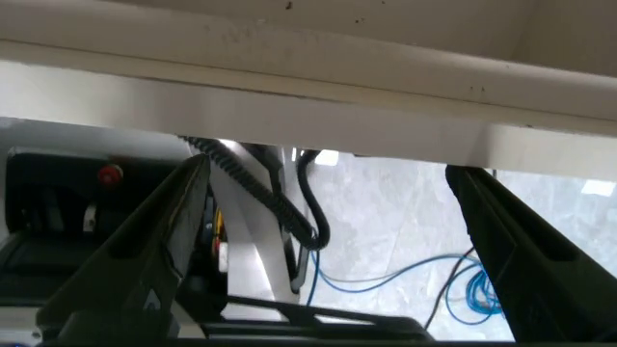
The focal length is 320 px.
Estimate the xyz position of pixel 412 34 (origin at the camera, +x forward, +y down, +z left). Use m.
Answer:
(0.243, -0.106, -0.081)

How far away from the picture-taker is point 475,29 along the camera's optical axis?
0.802ft

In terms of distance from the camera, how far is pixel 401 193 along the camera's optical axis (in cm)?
80.4

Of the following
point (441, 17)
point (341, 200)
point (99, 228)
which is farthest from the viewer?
point (341, 200)

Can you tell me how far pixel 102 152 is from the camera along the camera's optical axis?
0.46m

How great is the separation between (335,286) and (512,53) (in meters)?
0.81

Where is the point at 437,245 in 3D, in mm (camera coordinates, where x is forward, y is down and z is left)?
(883, 206, -364)

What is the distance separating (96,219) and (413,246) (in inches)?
29.36

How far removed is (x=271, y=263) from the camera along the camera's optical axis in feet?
1.71

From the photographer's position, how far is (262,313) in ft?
1.02

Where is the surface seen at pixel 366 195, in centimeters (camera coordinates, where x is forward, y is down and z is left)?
(80.0, 5.9, -15.0)

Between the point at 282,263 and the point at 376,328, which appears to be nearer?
the point at 376,328

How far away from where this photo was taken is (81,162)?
45.5 cm

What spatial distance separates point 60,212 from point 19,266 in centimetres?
13.1

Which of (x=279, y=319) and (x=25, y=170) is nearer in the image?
(x=279, y=319)

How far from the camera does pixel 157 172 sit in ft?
1.52

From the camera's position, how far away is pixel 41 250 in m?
0.38

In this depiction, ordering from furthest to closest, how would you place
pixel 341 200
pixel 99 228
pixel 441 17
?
1. pixel 341 200
2. pixel 99 228
3. pixel 441 17

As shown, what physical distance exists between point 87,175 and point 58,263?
14.8cm

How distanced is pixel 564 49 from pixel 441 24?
8.2 cm

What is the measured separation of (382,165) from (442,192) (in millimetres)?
182

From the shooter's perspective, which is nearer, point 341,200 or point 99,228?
point 99,228

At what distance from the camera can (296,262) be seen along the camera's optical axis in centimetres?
61.6
